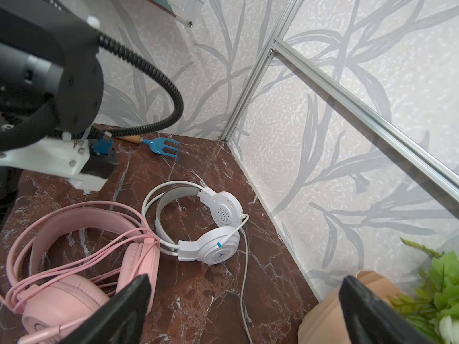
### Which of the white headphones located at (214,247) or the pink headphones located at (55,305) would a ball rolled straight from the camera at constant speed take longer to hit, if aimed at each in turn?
the white headphones

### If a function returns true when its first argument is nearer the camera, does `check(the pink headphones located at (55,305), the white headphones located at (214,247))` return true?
yes

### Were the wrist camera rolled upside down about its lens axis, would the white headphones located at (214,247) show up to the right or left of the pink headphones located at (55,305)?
left

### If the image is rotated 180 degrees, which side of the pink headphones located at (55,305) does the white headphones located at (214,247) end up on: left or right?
left

